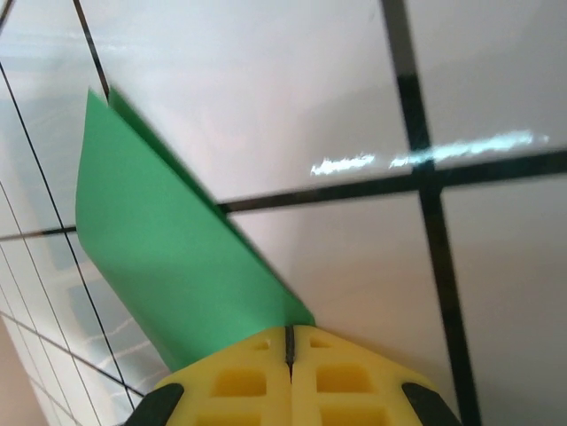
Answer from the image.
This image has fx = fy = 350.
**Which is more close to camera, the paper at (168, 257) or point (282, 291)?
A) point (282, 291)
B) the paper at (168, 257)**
A)

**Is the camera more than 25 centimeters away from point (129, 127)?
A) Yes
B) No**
B)

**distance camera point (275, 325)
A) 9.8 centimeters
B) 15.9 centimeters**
A)

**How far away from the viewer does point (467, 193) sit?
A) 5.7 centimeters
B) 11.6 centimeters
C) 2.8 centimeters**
A)

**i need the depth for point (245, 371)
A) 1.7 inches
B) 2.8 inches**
B)

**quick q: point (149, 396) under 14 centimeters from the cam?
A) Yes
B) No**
A)

